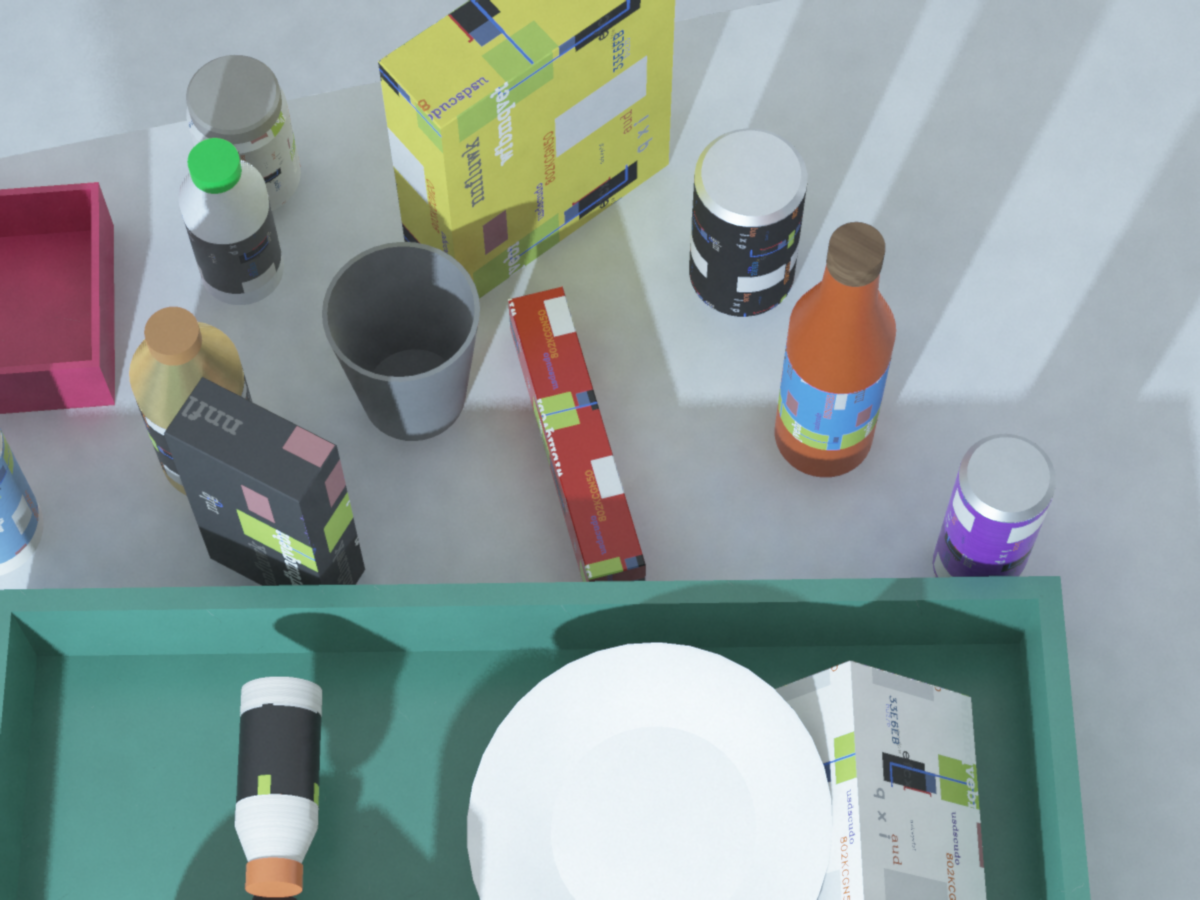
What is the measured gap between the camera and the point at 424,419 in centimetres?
152.4

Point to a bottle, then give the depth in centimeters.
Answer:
(230, 224), 151.3 centimeters

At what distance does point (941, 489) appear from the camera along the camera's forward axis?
5.068ft

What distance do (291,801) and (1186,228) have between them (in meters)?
0.673

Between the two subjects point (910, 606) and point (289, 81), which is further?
point (289, 81)

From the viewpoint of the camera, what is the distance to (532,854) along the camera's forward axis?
1.394 metres

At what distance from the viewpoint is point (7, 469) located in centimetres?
144.6

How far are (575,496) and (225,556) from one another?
8.20 inches

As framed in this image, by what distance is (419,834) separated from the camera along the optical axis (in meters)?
1.454

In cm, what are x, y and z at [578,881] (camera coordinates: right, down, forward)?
(-1.2, 23.3, 139.0)

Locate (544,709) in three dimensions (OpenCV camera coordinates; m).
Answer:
(-0.030, 0.142, 1.407)

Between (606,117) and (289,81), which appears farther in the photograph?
(289,81)

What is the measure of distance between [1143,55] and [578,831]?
651mm

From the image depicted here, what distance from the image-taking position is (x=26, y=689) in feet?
4.823

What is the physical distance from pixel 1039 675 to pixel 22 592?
570 millimetres

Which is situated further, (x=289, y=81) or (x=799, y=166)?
(x=289, y=81)

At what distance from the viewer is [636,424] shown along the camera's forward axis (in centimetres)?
156.3

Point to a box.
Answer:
(264, 492)

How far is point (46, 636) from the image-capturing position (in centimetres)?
147.0
